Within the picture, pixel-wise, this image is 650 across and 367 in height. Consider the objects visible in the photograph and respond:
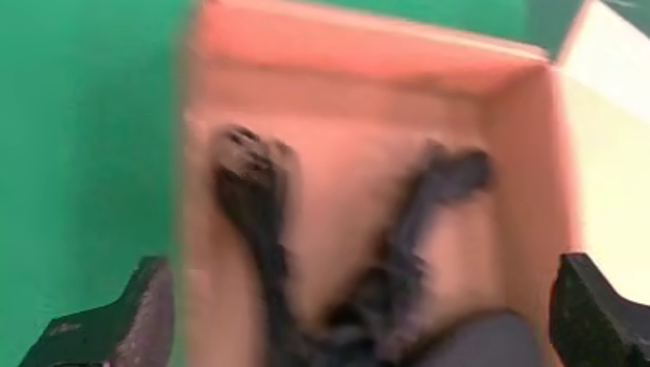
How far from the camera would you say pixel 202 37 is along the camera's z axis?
30.0cm

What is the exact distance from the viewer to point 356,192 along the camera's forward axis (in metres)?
0.332

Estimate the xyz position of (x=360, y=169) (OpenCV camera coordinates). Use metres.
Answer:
(0.017, -0.006, 0.336)

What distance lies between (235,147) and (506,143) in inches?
5.73

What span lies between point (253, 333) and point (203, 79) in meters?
0.117

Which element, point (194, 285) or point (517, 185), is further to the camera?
point (517, 185)

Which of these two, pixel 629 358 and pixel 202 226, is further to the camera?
pixel 202 226

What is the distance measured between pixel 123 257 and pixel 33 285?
36mm

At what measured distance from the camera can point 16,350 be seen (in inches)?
9.92

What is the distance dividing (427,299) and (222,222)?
0.108m

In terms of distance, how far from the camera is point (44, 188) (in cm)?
27.5

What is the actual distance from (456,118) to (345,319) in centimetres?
13.7

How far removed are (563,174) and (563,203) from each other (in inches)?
0.56

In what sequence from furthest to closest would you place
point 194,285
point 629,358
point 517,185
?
1. point 517,185
2. point 194,285
3. point 629,358

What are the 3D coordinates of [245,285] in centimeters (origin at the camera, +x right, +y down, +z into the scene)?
(-3.5, 4.5, 29.4)

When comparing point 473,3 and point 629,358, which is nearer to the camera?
point 629,358

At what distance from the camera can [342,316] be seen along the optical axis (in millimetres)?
294

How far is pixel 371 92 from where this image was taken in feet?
1.153

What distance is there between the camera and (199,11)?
0.287 m

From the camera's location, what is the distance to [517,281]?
0.343 metres

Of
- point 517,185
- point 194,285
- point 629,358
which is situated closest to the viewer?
point 629,358

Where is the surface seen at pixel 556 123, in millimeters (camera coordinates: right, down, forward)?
(112, -29, 334)

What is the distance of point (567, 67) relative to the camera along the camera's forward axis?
0.352m
